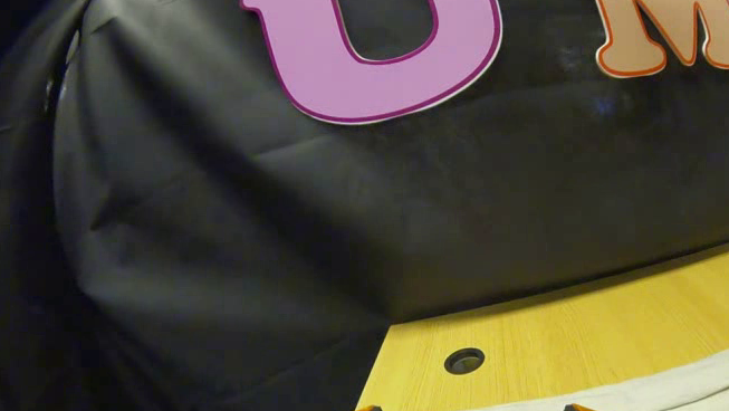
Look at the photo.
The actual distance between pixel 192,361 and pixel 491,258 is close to 50.4 cm.
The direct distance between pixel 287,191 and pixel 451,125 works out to 22.9 cm.
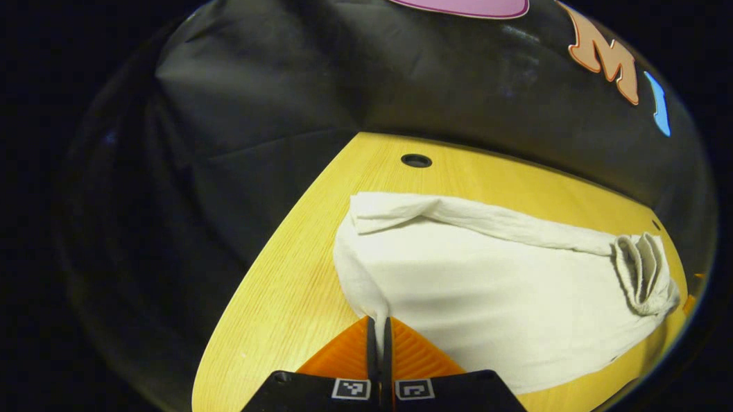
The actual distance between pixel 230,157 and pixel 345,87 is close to 28.0 cm.
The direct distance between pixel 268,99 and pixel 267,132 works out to 8.0 cm.
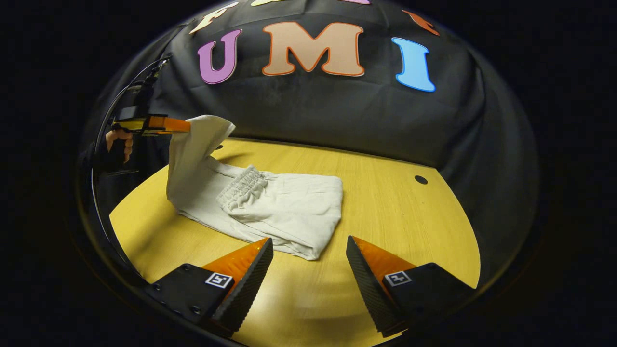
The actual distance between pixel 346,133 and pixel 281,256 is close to 50.4 cm.
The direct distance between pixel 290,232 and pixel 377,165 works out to 42.8 cm.
